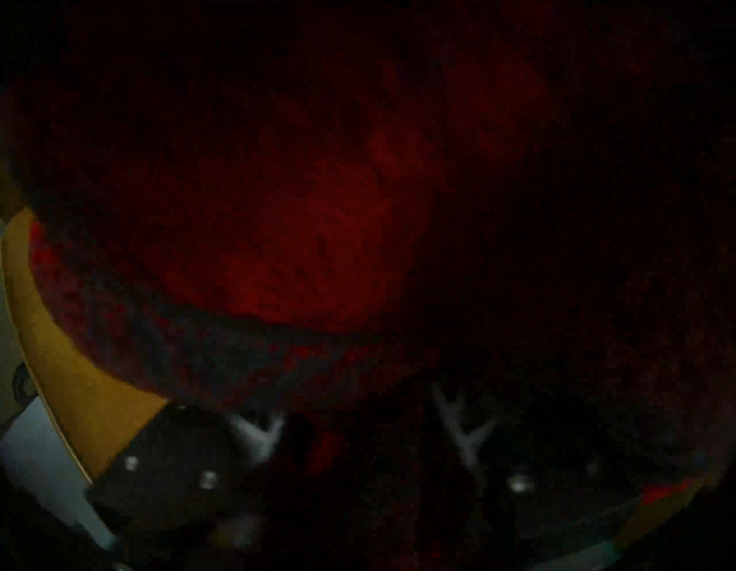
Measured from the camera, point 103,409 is 11.9 cm away.
